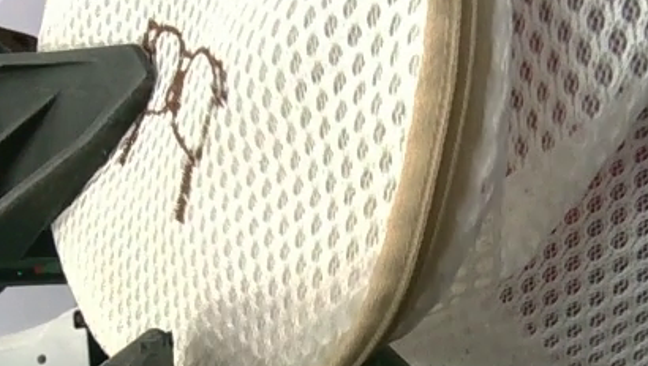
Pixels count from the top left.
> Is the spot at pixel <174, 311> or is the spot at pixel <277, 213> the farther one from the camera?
The spot at pixel <174, 311>
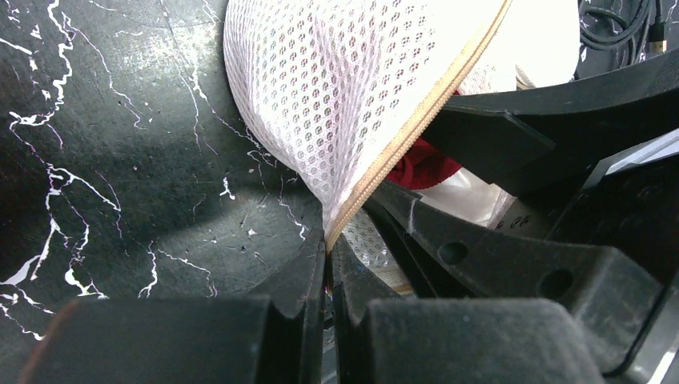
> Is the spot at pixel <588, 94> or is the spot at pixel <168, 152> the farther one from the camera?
The spot at pixel <168, 152>
